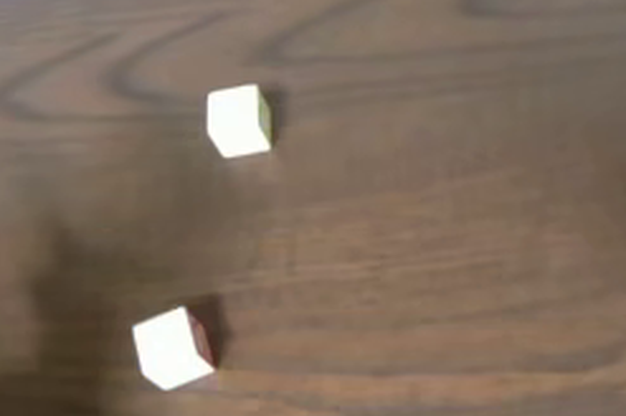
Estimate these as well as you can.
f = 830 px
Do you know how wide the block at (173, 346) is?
approx. 36 mm
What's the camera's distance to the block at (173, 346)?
approx. 432 mm
